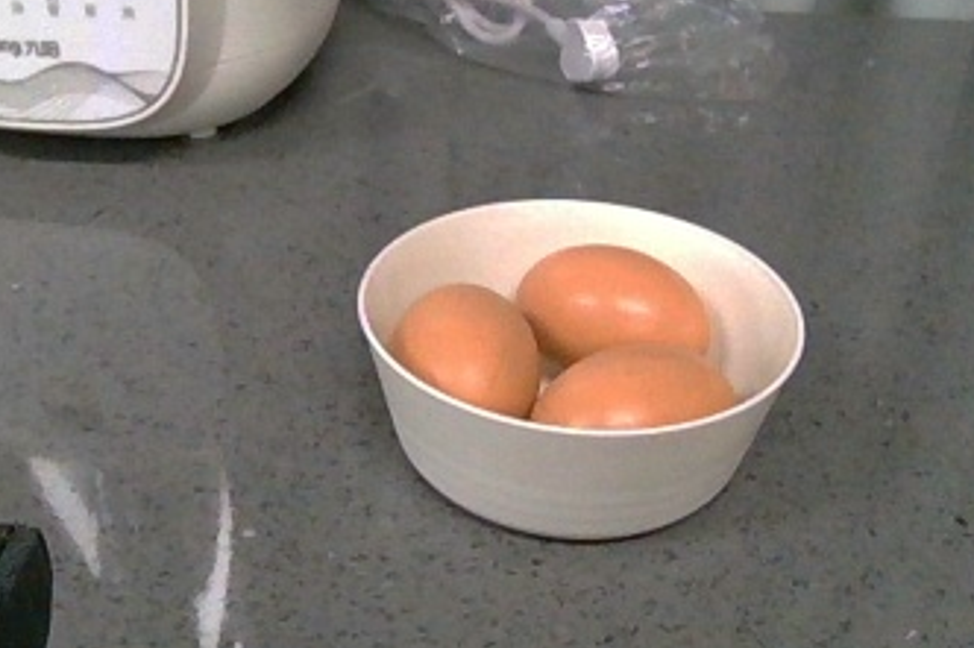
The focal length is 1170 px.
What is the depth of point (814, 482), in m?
0.322
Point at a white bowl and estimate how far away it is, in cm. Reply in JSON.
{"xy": [585, 429], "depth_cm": 26.7}
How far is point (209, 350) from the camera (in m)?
0.377
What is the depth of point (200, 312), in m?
0.398
